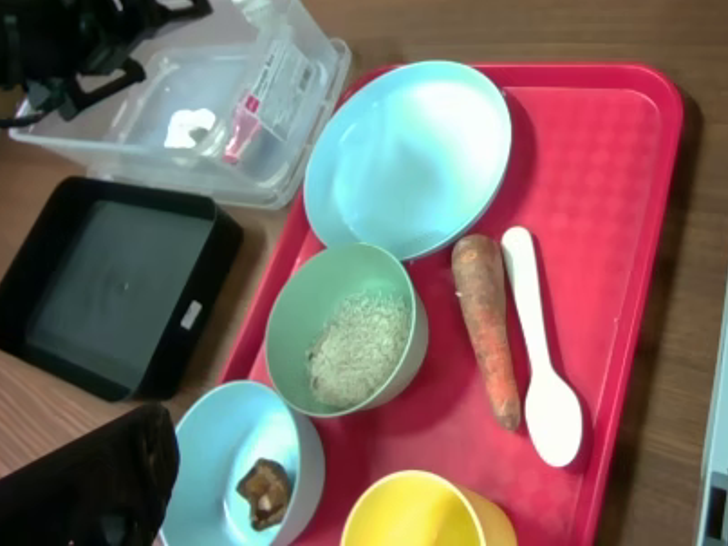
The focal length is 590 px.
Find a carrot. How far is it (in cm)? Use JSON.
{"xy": [479, 266], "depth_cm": 38.5}
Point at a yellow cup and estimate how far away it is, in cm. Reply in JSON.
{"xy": [414, 510], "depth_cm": 31.1}
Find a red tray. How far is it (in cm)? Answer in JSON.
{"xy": [595, 112], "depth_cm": 43.6}
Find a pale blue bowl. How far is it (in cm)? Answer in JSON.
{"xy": [410, 154], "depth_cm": 48.9}
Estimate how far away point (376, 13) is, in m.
0.597
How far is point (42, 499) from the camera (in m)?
0.065
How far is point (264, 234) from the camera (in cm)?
52.8
